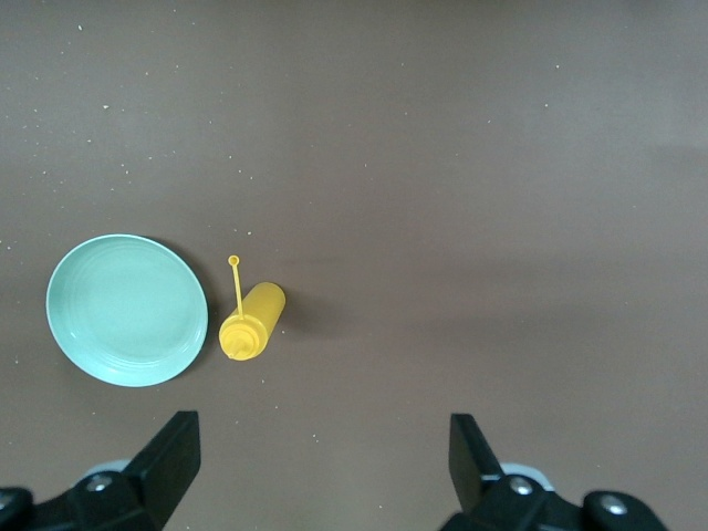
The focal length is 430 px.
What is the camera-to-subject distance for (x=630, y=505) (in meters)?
0.094

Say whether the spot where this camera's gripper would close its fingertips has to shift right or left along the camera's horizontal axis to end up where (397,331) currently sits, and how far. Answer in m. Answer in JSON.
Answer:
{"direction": "right", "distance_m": 0.065}

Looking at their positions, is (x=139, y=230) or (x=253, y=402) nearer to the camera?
(x=139, y=230)

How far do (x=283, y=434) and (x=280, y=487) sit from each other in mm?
86

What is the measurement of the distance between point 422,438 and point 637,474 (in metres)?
0.331

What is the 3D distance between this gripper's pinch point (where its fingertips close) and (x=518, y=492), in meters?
0.080

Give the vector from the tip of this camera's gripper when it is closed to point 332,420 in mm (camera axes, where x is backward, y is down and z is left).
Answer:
(-431, 154, 23)

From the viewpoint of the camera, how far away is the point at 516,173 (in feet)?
1.764

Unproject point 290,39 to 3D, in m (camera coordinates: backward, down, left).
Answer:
(-0.500, -0.268, 0.078)

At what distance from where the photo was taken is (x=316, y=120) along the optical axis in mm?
518

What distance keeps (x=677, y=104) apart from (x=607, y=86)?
0.093 meters

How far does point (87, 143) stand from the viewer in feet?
1.686

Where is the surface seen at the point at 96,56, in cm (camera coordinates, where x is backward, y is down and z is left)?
(-49.6, -24.7, 30.5)

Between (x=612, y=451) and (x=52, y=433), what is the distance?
0.796m

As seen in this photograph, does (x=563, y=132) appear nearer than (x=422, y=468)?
Yes

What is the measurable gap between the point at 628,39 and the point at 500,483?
59.9 cm

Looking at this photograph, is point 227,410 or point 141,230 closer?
point 141,230

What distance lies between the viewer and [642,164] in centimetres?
54.1

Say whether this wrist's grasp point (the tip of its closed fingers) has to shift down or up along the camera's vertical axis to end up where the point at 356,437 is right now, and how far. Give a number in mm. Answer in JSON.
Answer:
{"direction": "down", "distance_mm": 180}

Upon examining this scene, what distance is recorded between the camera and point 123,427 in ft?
1.927

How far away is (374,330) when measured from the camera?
1.870 ft

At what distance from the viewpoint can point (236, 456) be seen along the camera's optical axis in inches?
23.67

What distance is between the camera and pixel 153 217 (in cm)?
53.3

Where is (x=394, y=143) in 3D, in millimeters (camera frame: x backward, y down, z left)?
(-526, -153, -46)

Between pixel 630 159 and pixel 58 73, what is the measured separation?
705mm
